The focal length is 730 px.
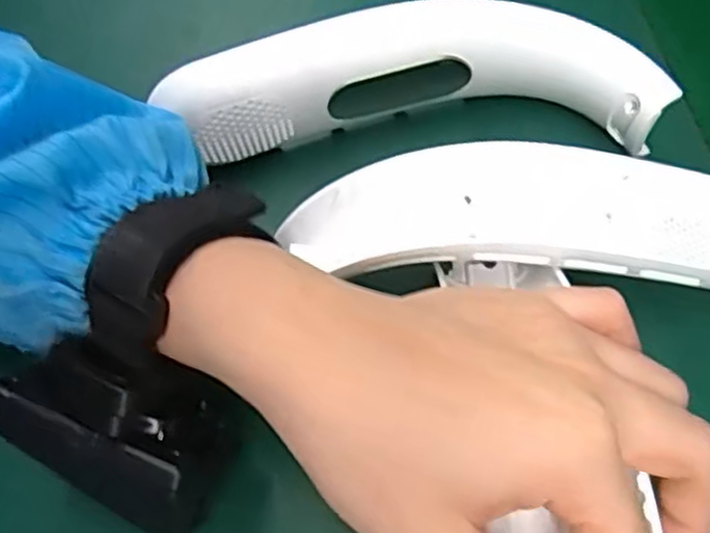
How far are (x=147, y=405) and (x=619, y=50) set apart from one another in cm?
21.1

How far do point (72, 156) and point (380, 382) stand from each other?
11.0 cm

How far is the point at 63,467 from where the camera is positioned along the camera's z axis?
0.721 ft

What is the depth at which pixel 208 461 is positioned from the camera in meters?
0.22

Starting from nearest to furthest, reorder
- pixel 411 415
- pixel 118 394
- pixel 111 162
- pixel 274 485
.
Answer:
pixel 411 415, pixel 118 394, pixel 111 162, pixel 274 485

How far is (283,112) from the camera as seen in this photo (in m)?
0.29

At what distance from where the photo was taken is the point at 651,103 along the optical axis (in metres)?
0.27

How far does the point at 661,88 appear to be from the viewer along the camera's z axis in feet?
0.88

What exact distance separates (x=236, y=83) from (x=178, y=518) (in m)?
0.15

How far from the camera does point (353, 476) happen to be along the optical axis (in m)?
0.18

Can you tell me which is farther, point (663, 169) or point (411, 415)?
point (663, 169)

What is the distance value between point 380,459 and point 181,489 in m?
0.07

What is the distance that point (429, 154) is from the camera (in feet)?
0.87

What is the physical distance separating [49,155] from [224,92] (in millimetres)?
86

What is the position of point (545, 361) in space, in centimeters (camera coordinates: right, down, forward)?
(5.0, 2.5, 18.9)

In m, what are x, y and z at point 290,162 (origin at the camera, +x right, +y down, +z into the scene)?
(-0.029, -0.046, 0.330)

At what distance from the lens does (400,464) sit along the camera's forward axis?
0.578 feet

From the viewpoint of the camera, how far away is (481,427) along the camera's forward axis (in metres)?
0.17

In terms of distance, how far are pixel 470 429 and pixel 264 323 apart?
0.198ft

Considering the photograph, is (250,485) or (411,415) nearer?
(411,415)

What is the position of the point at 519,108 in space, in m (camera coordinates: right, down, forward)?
(0.073, -0.070, 0.321)

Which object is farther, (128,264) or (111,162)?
(111,162)

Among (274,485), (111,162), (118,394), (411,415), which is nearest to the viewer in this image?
(411,415)
